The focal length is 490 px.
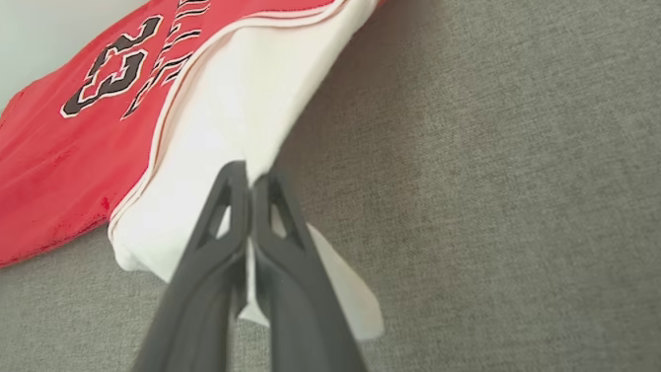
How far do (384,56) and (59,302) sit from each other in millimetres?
220

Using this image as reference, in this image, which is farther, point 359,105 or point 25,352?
point 25,352

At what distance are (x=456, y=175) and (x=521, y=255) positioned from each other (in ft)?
0.11

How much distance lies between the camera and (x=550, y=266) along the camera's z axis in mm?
157

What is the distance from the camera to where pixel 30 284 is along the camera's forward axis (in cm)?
28.7

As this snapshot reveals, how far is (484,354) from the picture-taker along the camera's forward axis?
158 mm

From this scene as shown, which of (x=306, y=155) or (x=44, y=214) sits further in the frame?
(x=44, y=214)

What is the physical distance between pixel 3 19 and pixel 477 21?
564mm

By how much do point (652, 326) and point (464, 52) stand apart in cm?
11.2

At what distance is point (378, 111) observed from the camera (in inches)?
8.29

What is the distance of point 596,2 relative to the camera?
0.18 m

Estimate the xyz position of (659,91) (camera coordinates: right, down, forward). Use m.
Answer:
(0.102, -0.030, 0.160)

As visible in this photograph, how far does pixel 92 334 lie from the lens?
0.784 feet

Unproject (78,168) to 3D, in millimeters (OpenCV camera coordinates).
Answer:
(-149, -10, 274)

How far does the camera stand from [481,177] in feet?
0.58

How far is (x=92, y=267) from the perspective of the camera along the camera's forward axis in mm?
257

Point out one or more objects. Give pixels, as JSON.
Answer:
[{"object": "garment", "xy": [81, 135]}]
